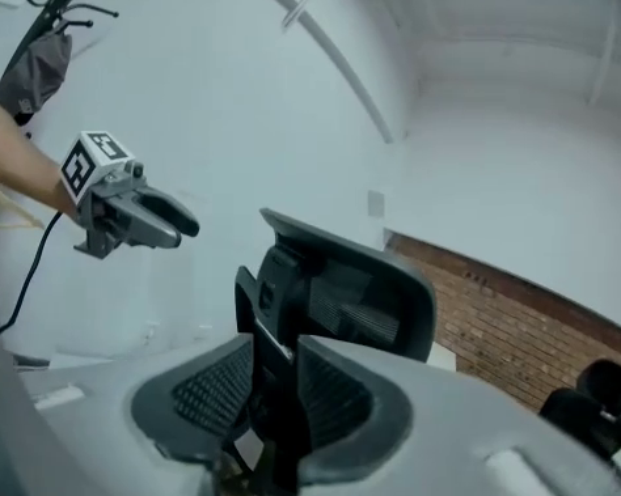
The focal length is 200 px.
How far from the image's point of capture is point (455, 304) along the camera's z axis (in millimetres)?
1450

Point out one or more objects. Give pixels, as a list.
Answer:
- chair [341, 292]

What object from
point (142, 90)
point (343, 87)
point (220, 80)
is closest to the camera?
point (142, 90)

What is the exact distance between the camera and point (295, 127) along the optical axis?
1007 millimetres

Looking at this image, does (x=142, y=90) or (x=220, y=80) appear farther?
(x=220, y=80)

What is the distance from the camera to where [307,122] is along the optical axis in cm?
104.9

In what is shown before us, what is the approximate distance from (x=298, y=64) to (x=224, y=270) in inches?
48.85

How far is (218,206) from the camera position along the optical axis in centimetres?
86.4

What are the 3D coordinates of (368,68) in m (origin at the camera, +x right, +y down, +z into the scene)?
(0.492, -1.324, 1.159)

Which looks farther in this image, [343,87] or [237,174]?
[343,87]

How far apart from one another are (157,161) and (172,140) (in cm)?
10.7

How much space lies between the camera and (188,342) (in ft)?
3.21

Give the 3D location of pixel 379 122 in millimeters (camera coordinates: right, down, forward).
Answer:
(620, -1056, 1500)

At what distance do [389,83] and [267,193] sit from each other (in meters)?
1.51

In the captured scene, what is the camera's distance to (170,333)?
0.88 meters

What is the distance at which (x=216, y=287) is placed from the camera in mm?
1004

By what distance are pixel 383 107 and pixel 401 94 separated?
17.23 inches

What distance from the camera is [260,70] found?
740 mm
